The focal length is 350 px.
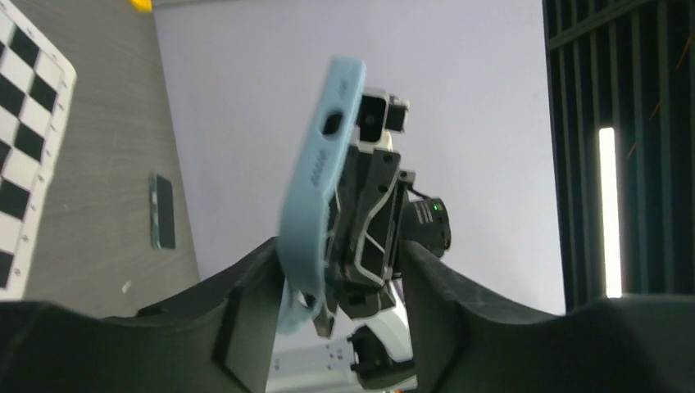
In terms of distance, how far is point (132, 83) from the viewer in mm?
658

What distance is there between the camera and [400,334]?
0.481m

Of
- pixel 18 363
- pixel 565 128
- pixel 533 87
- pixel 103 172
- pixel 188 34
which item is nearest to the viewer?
pixel 18 363

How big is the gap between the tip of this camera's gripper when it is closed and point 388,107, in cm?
17.4

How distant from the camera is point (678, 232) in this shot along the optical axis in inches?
71.51

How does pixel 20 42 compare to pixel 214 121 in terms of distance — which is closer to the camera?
pixel 20 42

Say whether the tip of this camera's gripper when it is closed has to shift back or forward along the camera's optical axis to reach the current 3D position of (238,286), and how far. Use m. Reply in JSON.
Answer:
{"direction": "back", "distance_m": 0.060}

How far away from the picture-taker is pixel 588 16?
7.194ft

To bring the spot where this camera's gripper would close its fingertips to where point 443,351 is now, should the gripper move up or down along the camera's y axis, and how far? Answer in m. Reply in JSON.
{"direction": "down", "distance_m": 0.018}

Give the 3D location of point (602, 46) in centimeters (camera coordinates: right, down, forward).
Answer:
(156.9, -93.1, 215.1)

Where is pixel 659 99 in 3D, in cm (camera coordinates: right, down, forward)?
(168.3, -53.0, 189.1)

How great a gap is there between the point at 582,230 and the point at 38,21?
299.9 centimetres

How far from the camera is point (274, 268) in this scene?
0.411ft

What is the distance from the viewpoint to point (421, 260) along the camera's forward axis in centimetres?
11.2

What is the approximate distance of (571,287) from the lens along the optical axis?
9.021 feet

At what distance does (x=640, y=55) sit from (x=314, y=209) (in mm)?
2480

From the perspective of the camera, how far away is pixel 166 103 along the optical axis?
79.5cm

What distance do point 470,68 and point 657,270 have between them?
6.504ft

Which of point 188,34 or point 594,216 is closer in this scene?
point 188,34

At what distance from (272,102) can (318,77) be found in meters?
0.126

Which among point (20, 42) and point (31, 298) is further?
point (20, 42)

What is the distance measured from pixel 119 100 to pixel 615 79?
2475 mm

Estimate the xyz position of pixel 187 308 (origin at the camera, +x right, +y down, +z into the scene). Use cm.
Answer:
(-3.3, 2.3, 7.3)

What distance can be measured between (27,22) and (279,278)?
0.536 m

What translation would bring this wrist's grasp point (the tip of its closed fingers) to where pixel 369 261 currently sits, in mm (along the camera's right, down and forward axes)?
(18, 26, 98)

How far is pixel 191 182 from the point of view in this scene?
2.801ft

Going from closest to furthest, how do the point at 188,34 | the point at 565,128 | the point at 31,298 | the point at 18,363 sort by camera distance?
the point at 18,363, the point at 31,298, the point at 188,34, the point at 565,128
